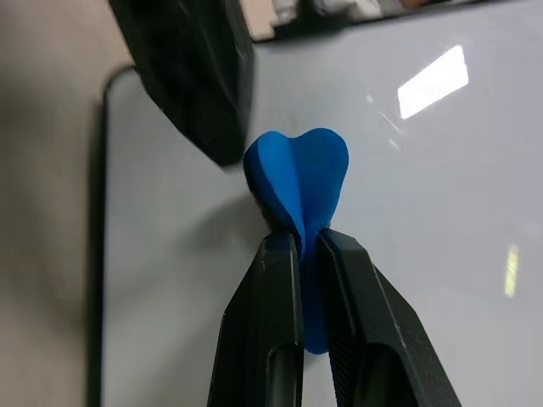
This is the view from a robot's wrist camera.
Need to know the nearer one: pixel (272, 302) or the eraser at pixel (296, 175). pixel (272, 302)
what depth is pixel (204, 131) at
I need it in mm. 95 millimeters
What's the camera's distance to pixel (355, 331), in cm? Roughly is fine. 6 centimeters
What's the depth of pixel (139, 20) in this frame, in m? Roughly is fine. 0.08 meters
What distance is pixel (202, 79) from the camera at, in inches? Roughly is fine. 3 inches
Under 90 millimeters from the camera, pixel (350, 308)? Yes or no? yes
